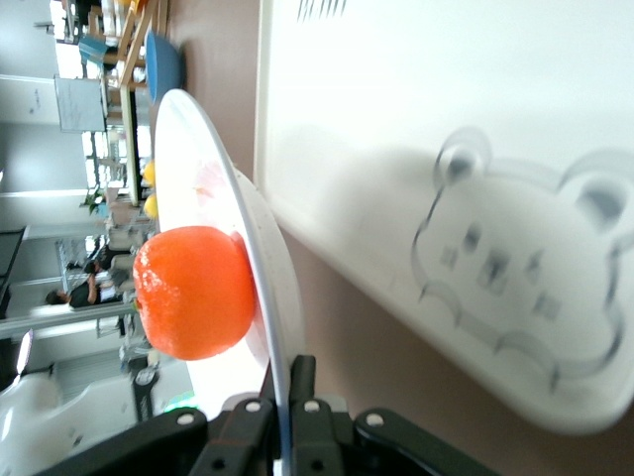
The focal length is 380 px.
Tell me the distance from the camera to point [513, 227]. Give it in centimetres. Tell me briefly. Approximately 16.5 cm.
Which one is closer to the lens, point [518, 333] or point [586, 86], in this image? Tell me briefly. point [586, 86]
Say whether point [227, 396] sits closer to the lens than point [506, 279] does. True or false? false
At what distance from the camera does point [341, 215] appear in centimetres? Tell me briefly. Around 28.9 cm.
